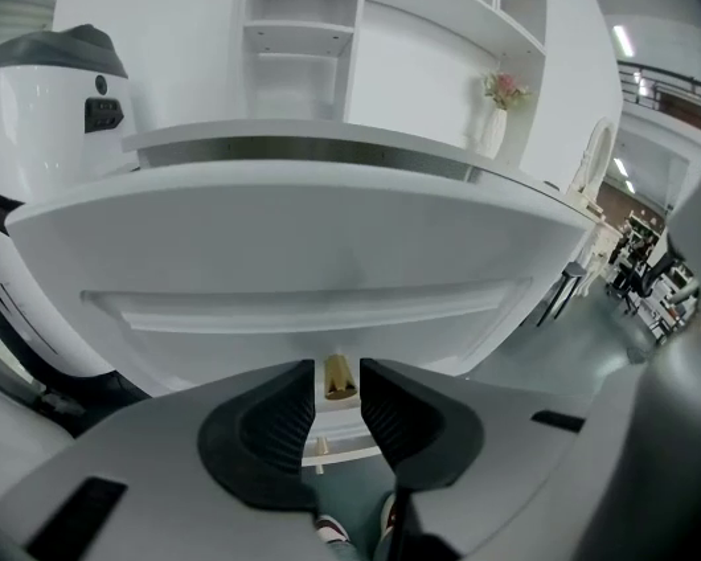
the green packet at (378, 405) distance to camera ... can't see any green packet
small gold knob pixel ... (340, 376)
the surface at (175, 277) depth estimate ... 7.3 centimetres
